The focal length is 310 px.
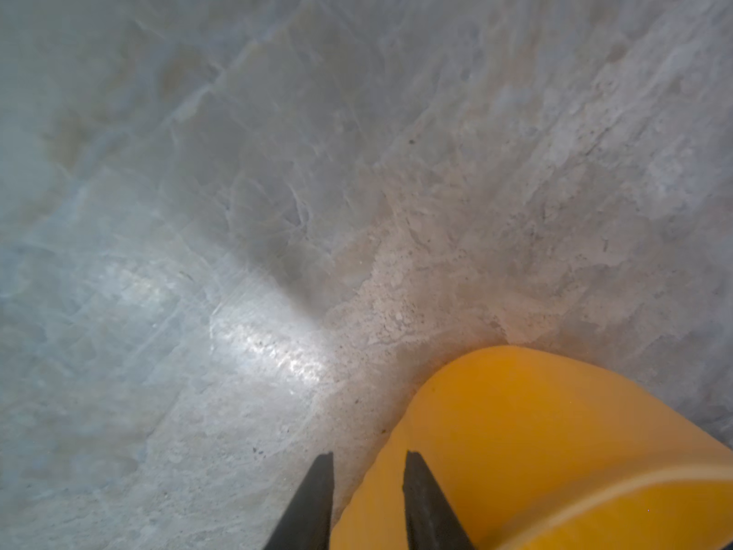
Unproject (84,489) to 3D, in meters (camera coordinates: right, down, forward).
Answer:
(-0.115, 0.081, 0.120)

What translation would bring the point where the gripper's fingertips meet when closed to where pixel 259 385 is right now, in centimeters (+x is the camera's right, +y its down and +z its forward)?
(-4.1, -1.6, 2.6)

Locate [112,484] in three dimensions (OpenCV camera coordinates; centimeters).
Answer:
(-10.5, 8.1, 12.2)

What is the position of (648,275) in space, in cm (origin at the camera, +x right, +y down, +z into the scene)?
(13.1, 0.1, 14.1)

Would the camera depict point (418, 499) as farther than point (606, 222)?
No

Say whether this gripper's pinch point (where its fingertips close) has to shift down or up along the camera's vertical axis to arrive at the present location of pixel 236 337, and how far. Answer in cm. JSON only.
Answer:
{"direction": "up", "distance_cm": 3.6}

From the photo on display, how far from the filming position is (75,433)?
0.353ft

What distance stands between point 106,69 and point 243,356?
0.267ft

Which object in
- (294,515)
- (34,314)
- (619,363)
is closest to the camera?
(294,515)

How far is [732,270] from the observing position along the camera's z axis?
15.4 centimetres

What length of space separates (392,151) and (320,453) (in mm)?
127

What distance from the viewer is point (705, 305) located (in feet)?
0.532

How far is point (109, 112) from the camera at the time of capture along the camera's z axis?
0.240 ft

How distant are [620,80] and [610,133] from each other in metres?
0.014

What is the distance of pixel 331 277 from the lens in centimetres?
10.4

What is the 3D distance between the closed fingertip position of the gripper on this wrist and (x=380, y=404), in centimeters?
4.7

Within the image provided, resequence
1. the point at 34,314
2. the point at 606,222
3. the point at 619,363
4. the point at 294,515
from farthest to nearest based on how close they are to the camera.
the point at 619,363, the point at 606,222, the point at 34,314, the point at 294,515

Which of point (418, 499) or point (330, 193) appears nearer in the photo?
point (418, 499)

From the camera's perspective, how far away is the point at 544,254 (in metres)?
0.121

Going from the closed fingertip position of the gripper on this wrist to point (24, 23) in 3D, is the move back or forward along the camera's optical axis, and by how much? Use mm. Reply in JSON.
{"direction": "back", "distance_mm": 26}

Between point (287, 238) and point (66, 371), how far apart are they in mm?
82

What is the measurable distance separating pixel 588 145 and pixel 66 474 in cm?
22.2

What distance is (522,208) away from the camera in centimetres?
11.0

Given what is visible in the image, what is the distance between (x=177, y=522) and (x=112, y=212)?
0.142 metres

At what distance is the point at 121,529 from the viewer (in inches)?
5.33

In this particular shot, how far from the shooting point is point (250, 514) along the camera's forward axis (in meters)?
0.152

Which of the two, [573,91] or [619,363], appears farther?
[619,363]
